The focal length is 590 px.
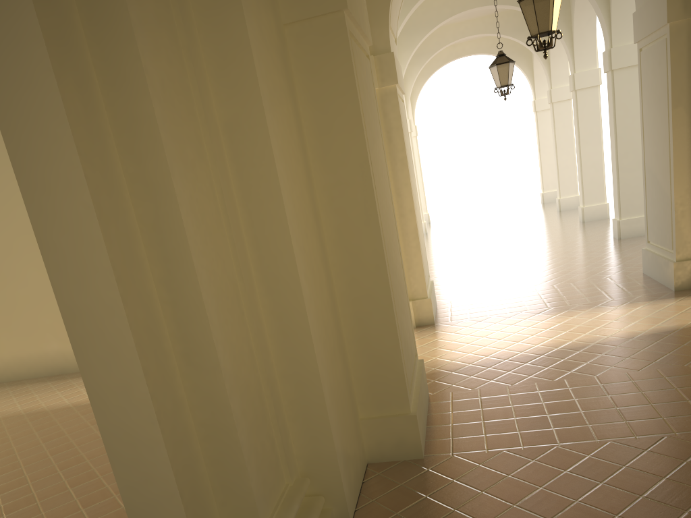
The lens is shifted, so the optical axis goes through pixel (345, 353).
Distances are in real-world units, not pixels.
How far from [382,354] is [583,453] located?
1.80 meters

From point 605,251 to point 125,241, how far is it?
11592 millimetres

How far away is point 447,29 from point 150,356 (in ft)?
65.9

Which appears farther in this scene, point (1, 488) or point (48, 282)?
point (48, 282)

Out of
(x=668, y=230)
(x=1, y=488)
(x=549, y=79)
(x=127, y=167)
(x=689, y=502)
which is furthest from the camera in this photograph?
(x=549, y=79)

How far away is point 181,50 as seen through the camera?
10.9 ft

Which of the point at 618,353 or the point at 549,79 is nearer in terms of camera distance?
the point at 618,353

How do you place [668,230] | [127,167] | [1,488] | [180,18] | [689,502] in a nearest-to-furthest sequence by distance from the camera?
[127,167] → [180,18] → [689,502] → [1,488] → [668,230]

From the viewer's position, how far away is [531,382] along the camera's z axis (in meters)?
6.35

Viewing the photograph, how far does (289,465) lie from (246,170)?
1.98 meters

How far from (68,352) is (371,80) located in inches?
310

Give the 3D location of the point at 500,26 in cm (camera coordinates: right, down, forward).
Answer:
(504, -1063, 1923)

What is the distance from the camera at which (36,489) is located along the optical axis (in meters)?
6.09

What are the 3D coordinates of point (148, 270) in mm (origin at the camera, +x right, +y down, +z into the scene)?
(-1058, -442, 3168)

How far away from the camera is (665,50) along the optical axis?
793 cm

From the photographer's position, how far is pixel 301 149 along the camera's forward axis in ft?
14.3

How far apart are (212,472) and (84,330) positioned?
1.12m

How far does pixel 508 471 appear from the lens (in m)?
4.69

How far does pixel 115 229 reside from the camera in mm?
2917

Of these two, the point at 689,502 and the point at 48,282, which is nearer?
the point at 689,502

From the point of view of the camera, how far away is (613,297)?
8909 mm

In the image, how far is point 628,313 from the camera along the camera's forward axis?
8046 mm

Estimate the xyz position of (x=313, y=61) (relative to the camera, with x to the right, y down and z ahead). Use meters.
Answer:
(-0.24, -2.16, 4.37)
